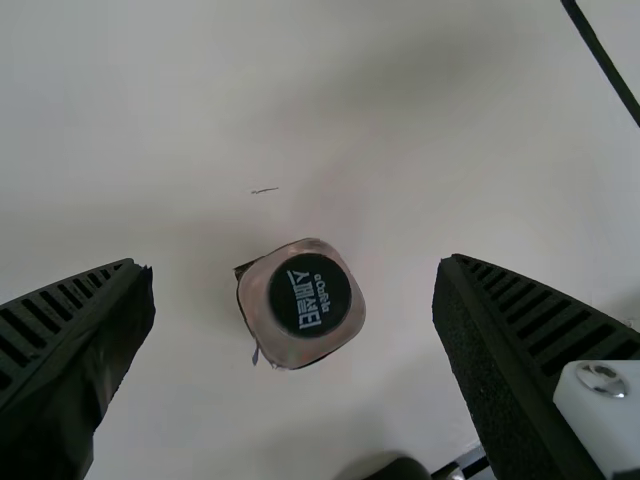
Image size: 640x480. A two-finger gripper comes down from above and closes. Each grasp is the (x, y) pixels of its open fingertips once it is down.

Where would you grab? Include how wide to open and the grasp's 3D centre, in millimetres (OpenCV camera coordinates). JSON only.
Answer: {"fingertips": [[258, 249], [338, 369]], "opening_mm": 75, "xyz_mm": [-12, 39, 204]}

